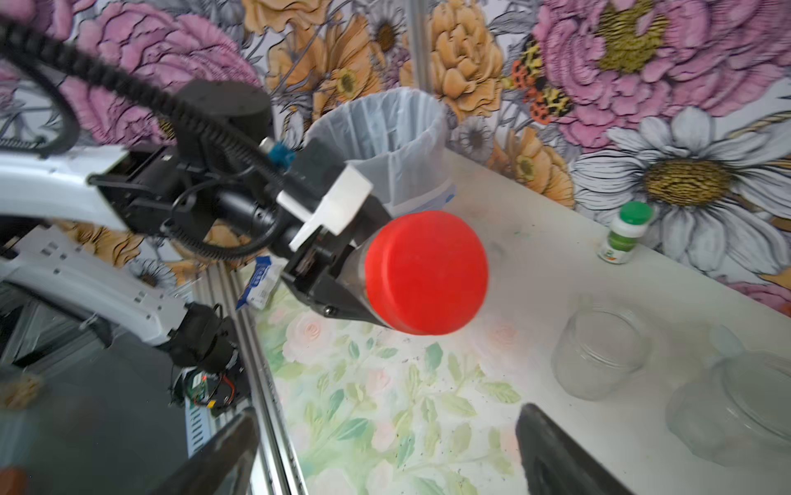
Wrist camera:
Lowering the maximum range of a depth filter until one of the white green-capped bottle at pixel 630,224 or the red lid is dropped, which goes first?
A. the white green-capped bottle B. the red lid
A. the white green-capped bottle
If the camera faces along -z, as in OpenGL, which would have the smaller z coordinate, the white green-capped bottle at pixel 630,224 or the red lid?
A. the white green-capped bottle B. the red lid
A. the white green-capped bottle
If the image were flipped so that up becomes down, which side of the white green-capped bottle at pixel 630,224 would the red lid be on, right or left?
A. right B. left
B. left
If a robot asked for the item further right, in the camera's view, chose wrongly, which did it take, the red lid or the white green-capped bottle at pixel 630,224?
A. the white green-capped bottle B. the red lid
B. the red lid
